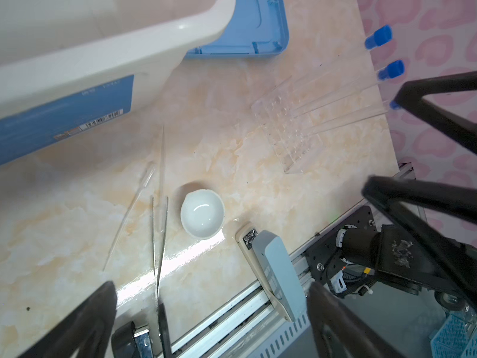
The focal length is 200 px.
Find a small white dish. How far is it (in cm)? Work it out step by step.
Location: (202, 208)
Edge pixels: (180, 214), (224, 214)
Span in pixels = 224 - 180 = 44 px
True span ≈ 6.4 cm
Depth = focal length · true span / span in pixels = 200 · 6.4 / 44 = 29.1 cm
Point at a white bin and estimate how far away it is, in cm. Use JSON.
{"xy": [41, 69], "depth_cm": 9.0}
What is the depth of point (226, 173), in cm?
31.7
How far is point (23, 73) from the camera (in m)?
0.09
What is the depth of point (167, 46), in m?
0.11
